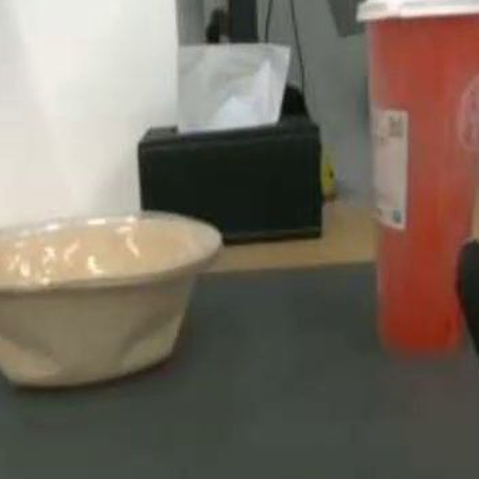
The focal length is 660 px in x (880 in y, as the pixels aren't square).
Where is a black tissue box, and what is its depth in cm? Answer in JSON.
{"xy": [248, 182], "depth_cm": 71.5}
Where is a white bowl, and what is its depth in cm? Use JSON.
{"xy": [73, 304], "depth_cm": 42.7}
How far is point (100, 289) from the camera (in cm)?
42.3
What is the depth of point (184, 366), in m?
0.486
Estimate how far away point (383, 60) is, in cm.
42.2
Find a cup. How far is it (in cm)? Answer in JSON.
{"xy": [429, 16], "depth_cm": 39.6}
